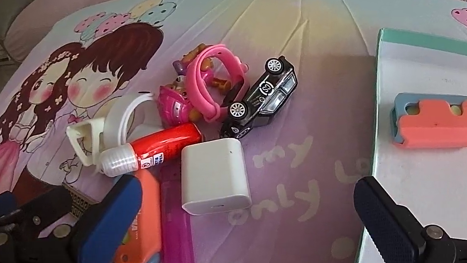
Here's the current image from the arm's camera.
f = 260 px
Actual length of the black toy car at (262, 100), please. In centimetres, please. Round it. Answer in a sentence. At its longest, the black toy car at (262, 100) measures roughly 7 cm.
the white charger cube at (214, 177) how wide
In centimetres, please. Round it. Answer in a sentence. The white charger cube at (214, 177) measures 4 cm across.
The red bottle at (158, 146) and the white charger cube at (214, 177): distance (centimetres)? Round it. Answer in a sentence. The vector from the red bottle at (158, 146) to the white charger cube at (214, 177) has a length of 5 cm.
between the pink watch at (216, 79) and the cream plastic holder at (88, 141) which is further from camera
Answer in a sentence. Between the pink watch at (216, 79) and the cream plastic holder at (88, 141), the object deeper in the scene is the pink watch.
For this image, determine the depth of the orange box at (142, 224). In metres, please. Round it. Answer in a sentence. From the lens, the orange box at (142, 224) is about 0.14 m away.
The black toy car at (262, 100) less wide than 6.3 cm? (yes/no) Yes
